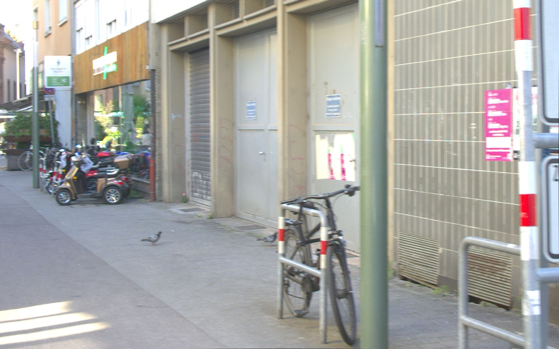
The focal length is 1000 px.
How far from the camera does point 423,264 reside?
9818 mm

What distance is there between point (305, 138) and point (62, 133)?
2501 centimetres

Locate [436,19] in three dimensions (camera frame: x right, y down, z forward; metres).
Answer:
(1.52, -1.44, 9.52)

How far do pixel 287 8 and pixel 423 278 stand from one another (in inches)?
204

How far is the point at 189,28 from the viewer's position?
2021 cm

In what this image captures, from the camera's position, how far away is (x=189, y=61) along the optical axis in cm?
2035

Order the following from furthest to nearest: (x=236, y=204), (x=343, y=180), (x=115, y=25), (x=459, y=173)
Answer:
(x=115, y=25)
(x=236, y=204)
(x=343, y=180)
(x=459, y=173)

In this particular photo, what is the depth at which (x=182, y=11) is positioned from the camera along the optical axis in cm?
1905

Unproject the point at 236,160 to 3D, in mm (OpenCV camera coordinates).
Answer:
(-701, -171, 17057)

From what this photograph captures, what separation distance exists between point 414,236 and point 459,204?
1062 mm

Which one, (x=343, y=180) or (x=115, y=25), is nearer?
(x=343, y=180)

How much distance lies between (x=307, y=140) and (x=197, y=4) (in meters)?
5.41

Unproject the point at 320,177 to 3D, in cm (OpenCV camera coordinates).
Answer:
(59, 8, 1366)

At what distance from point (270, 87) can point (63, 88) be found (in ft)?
74.2

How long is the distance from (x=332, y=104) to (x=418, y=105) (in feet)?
11.4

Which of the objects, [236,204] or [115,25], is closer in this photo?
[236,204]

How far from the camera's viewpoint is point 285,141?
13688 mm

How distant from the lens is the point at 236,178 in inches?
672

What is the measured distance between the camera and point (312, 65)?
1364cm

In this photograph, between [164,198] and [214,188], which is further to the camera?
[164,198]

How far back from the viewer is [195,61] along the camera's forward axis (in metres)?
20.4

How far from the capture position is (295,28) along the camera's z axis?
13527 millimetres

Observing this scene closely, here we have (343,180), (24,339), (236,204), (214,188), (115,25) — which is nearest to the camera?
(24,339)
